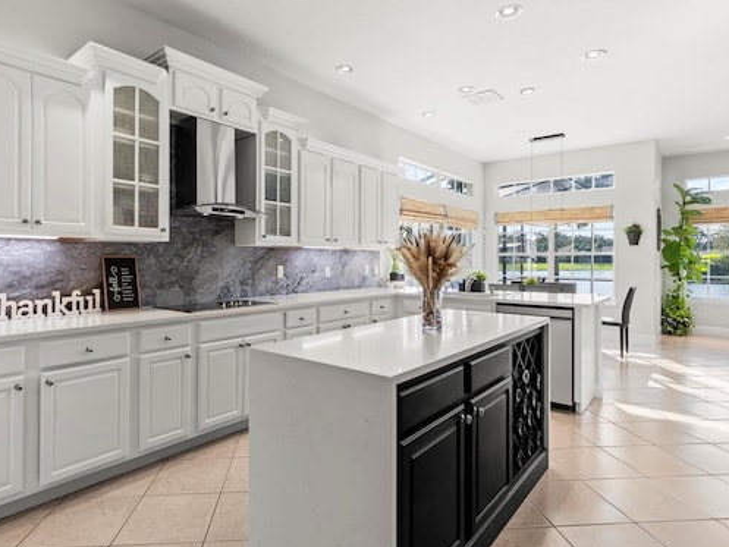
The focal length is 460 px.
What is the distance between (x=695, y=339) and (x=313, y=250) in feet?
21.3

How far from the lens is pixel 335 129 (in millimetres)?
5199

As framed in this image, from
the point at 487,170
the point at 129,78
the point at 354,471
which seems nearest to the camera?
the point at 354,471

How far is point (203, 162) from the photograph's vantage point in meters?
3.36

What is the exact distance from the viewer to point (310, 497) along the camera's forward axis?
163cm

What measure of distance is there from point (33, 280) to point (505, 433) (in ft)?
9.28

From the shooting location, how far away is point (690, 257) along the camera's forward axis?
25.2 ft

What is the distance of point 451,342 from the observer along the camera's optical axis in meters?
2.03

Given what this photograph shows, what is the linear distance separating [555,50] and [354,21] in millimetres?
1813

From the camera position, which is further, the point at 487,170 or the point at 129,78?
the point at 487,170

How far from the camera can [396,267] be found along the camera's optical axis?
6.06m

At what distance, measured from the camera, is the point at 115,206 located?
2804 millimetres

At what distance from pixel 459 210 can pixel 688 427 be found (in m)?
4.87

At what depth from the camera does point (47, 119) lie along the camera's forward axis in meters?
2.49

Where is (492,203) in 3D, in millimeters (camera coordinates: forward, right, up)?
(8877, 2370, 1327)

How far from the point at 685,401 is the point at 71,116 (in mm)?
5383

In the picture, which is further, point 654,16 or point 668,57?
point 668,57

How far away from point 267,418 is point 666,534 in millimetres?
1993

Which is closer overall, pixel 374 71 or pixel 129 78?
pixel 129 78

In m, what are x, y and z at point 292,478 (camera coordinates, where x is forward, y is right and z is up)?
(1.67, -0.26, -0.74)

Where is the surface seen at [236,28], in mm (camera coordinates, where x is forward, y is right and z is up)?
(3570, -1013, 1936)

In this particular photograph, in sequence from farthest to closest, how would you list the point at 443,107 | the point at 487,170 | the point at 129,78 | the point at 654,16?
the point at 487,170 > the point at 443,107 > the point at 654,16 > the point at 129,78

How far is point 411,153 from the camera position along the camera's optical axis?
659cm
